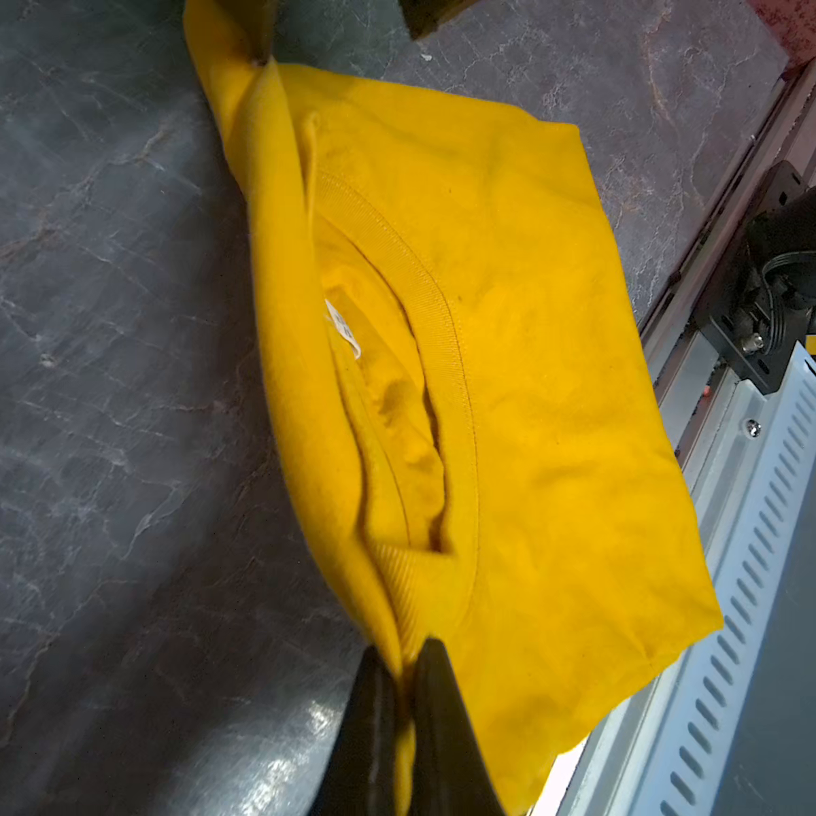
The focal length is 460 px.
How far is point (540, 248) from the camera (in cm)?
21.8
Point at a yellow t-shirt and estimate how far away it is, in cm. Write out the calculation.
Position in the image: (487, 488)
Opposite edges: (367, 80), (564, 750)
Size in pixels = √((564 − 367)² + (750 − 80)²) = 698 px
True size ≈ 27.7 cm
Distance = focal length × true size ÷ size in pixels = 460 × 27.7 ÷ 698 = 18.3 cm
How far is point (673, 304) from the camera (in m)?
0.286
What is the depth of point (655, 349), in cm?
26.9
